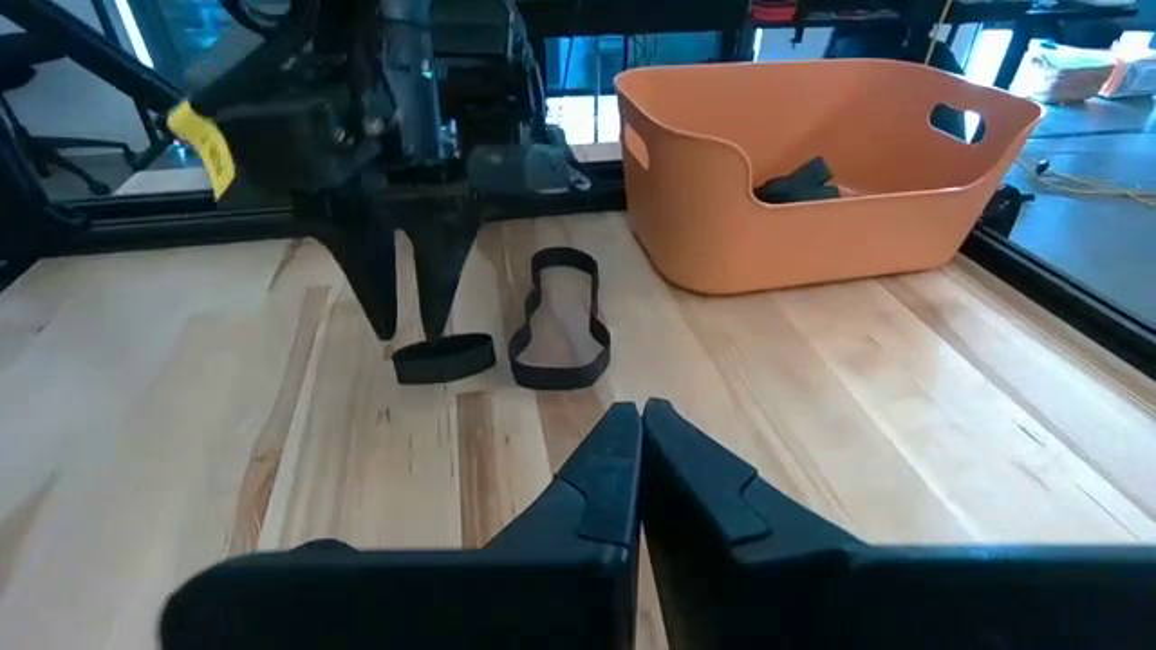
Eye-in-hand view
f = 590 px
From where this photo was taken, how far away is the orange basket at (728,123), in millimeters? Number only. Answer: 507
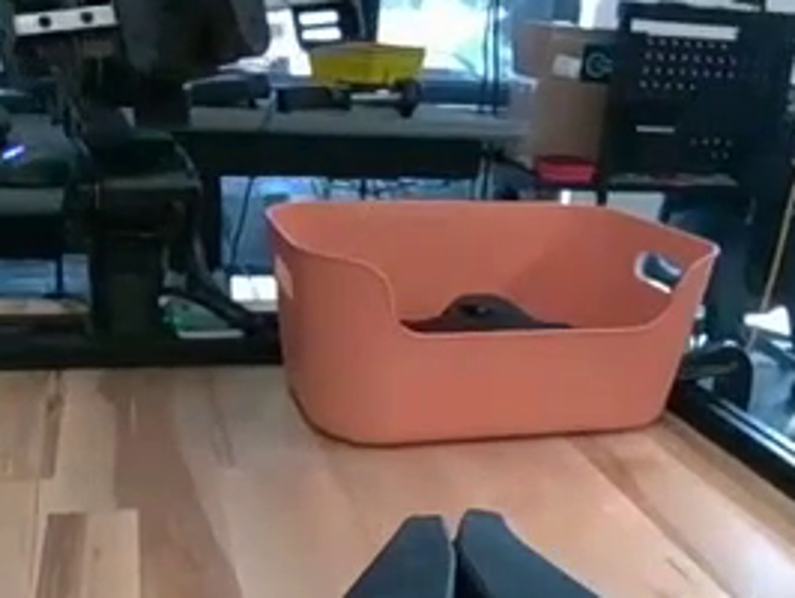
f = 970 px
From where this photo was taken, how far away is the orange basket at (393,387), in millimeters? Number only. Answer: 565
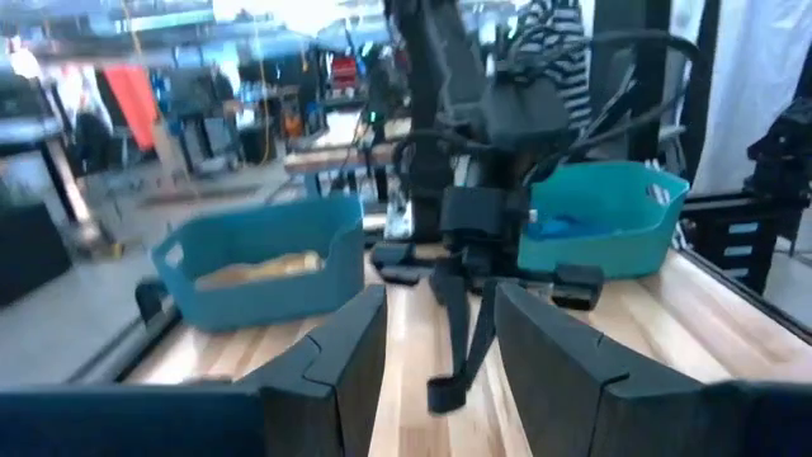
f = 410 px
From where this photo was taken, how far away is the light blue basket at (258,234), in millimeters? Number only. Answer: 664
